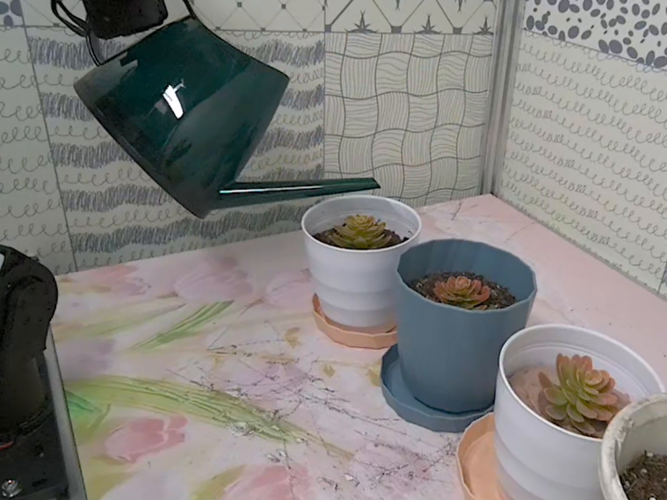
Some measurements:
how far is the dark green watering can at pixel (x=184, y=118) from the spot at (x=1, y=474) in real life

32.5 cm.

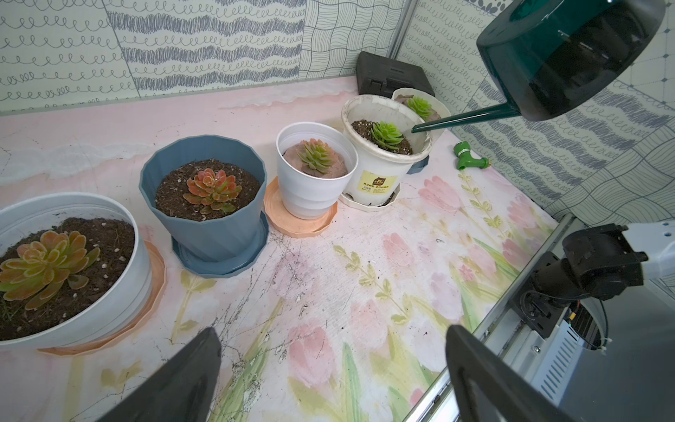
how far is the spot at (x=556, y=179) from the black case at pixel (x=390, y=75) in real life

53.7 cm.

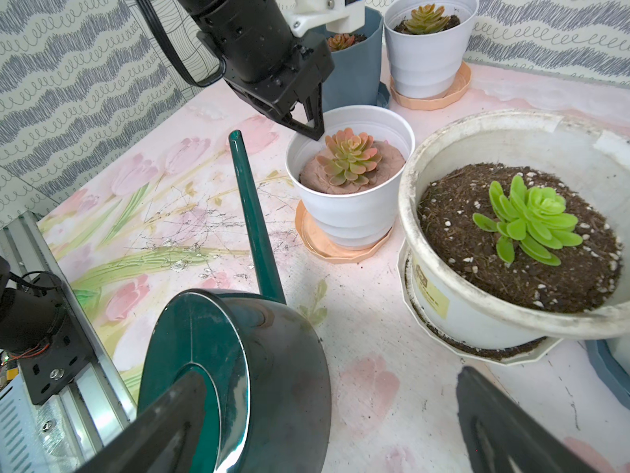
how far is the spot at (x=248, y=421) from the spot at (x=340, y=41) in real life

46.0 cm.

